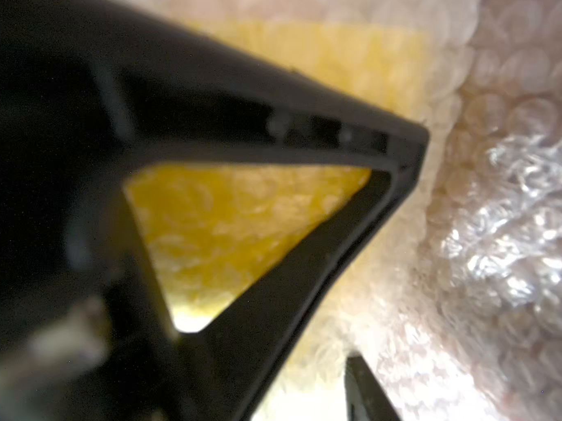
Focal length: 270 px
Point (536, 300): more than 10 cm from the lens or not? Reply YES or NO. NO
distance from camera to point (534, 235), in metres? 0.060
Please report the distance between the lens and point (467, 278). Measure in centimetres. 7.7
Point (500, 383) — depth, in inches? 2.9
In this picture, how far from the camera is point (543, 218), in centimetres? 5.8
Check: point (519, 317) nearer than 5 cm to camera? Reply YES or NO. NO
